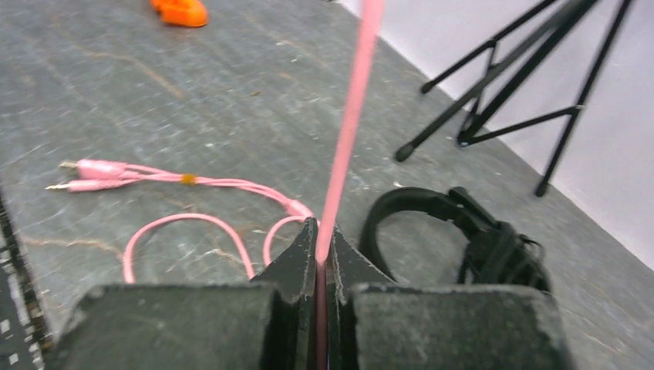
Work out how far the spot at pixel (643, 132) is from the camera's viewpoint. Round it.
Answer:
52 centimeters
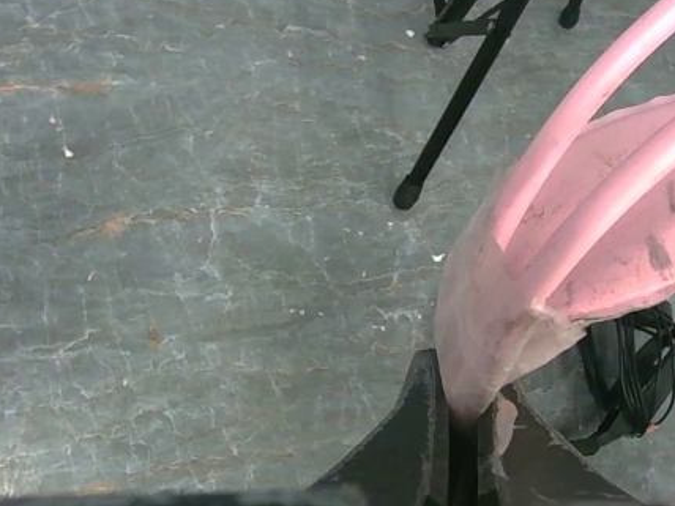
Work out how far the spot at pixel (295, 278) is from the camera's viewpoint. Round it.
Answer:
51 centimeters
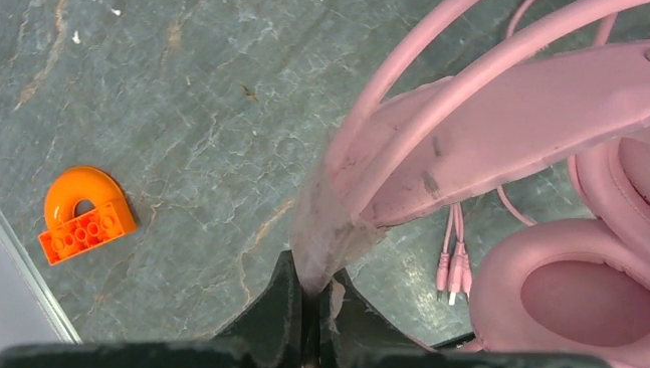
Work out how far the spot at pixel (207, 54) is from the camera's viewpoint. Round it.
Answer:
36 centimeters
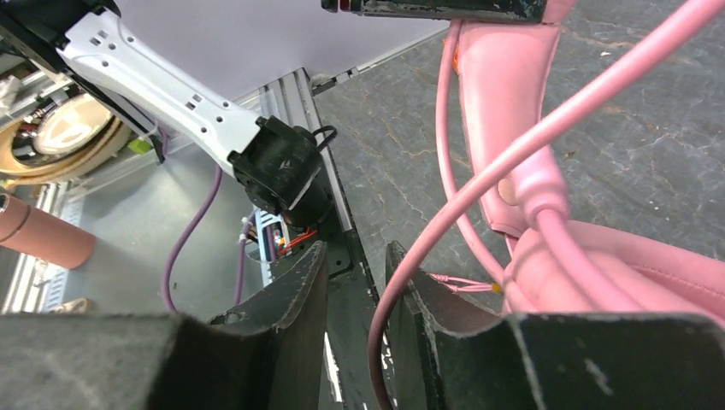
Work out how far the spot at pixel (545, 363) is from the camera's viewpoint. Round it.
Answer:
3 centimeters
